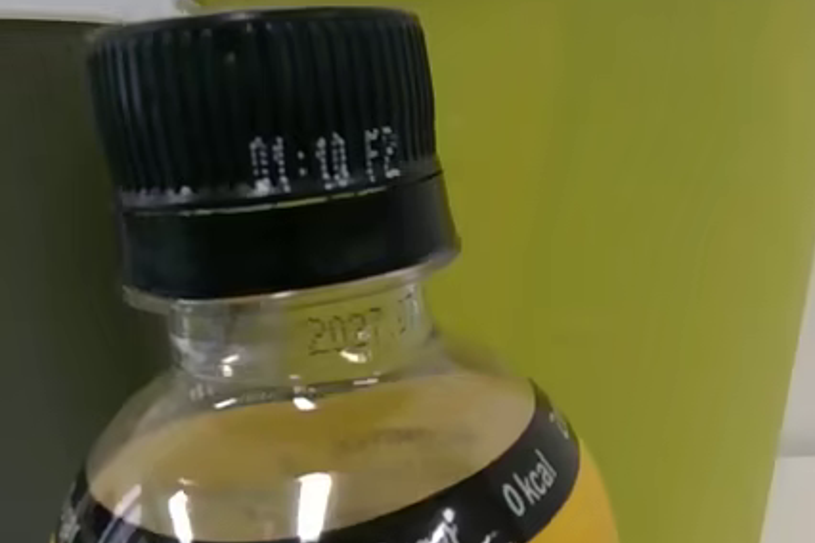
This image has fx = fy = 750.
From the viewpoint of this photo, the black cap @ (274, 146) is 57mm away.
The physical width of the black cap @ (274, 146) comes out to 28mm.
